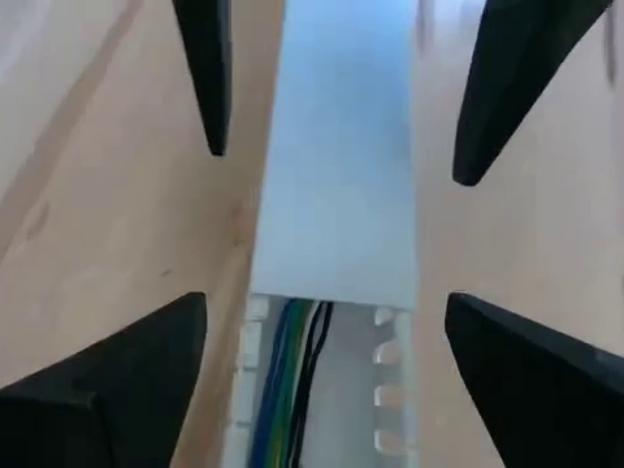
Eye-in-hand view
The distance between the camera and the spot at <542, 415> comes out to 71 mm.
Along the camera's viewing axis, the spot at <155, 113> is 200 mm out.
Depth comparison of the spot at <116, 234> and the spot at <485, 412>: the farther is the spot at <116, 234>.
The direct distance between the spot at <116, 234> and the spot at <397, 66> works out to 133 mm.
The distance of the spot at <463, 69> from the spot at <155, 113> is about 171 mm.
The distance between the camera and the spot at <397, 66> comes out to 164 mm.
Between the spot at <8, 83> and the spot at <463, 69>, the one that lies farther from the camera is the spot at <463, 69>.
